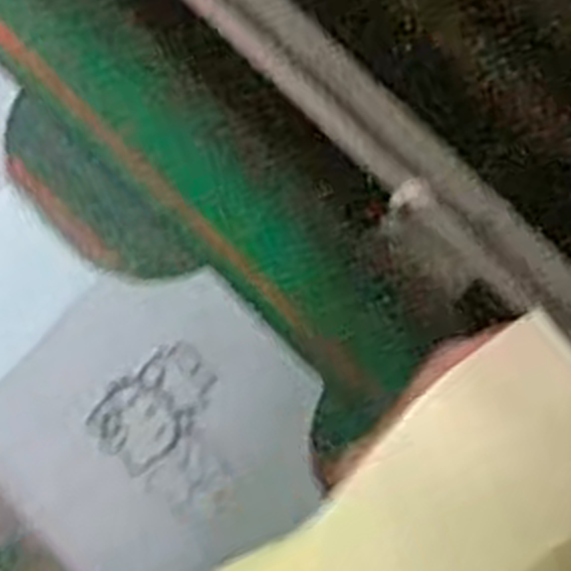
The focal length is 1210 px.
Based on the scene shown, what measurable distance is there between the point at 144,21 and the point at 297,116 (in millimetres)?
99

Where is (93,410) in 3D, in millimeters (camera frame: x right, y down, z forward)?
(-97, 64, 627)

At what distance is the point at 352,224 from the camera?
0.639 metres

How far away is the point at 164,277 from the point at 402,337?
0.128m

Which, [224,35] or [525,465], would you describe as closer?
[525,465]

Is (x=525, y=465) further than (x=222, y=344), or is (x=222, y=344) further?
(x=222, y=344)

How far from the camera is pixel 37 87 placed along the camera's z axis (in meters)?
0.656

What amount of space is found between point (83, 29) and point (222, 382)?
20.5 cm

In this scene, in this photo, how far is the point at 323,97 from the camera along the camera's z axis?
649mm

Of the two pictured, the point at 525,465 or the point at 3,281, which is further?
the point at 3,281

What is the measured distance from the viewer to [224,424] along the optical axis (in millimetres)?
625

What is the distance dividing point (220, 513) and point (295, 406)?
66 mm

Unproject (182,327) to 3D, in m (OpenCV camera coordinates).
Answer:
(-0.053, 0.022, 0.634)

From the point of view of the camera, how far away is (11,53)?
2.174ft

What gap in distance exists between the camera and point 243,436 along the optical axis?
0.623m

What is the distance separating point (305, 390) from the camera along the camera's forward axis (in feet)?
2.057

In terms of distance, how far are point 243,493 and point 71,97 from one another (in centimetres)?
22.7

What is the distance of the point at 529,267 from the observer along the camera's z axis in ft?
2.073

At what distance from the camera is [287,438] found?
624mm

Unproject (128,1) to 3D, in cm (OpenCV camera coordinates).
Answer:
(-8.4, -15.4, 66.9)

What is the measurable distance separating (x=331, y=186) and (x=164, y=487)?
0.179m
